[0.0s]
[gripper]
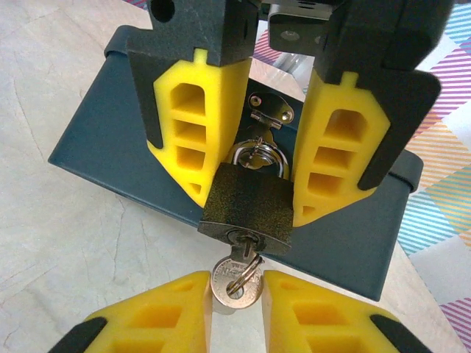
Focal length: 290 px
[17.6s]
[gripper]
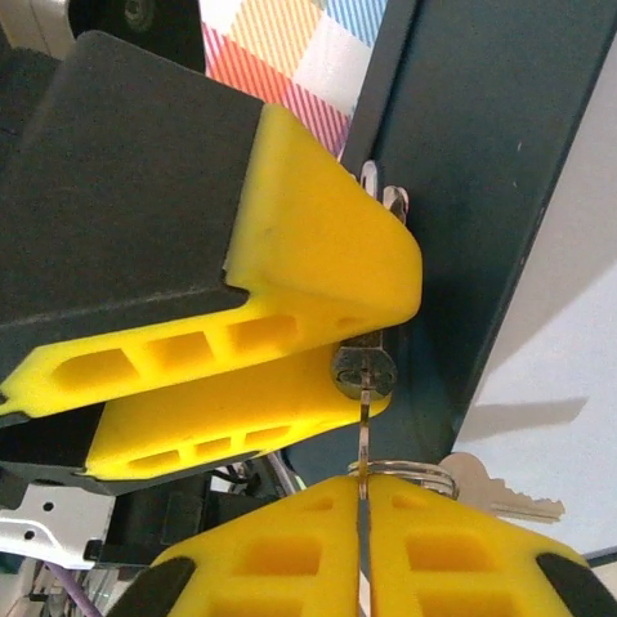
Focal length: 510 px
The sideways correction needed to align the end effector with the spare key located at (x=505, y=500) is thirty millimetres to the right.
